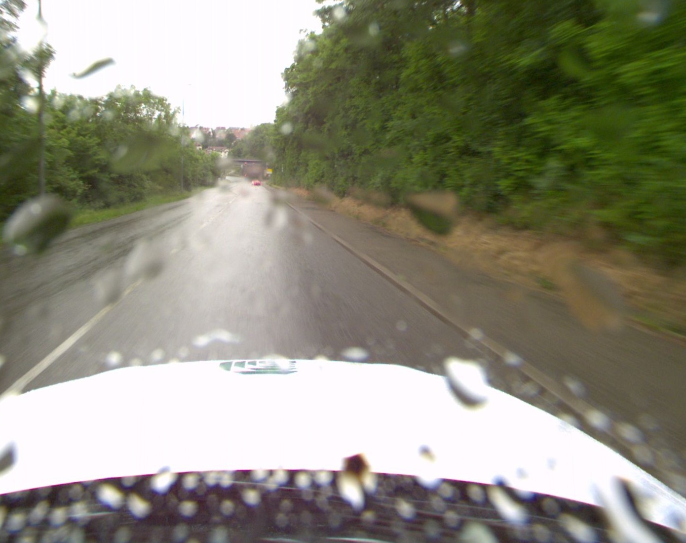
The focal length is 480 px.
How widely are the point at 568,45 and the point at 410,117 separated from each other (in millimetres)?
7735

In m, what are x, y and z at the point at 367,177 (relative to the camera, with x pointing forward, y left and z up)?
(21.86, -0.98, 4.21)

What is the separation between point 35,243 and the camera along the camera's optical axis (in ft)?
33.4

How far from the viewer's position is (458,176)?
1285cm

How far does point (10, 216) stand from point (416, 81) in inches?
545

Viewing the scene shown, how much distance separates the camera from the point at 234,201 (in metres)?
32.5

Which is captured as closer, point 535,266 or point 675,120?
point 675,120

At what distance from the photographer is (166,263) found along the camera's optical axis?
8610mm

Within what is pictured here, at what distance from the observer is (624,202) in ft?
23.8

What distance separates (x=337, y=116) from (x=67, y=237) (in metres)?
17.3

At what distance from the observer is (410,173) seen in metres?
16.2

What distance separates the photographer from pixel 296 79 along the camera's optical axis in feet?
106

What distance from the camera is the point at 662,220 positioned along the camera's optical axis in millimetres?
6836

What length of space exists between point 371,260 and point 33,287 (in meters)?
5.59

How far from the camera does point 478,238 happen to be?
11138 mm

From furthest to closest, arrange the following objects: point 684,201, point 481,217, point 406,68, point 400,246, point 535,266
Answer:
point 406,68 → point 481,217 → point 400,246 → point 535,266 → point 684,201

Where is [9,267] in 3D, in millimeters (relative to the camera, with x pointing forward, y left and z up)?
(7596, 5833, -9)

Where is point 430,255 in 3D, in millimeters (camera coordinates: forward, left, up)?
(10447, -1683, 394)

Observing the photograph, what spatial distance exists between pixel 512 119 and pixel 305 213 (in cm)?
1175

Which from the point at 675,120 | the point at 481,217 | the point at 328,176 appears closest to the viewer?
the point at 675,120

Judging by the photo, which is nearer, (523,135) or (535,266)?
(535,266)

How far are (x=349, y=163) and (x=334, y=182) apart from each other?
575 cm

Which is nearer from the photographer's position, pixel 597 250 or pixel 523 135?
pixel 597 250
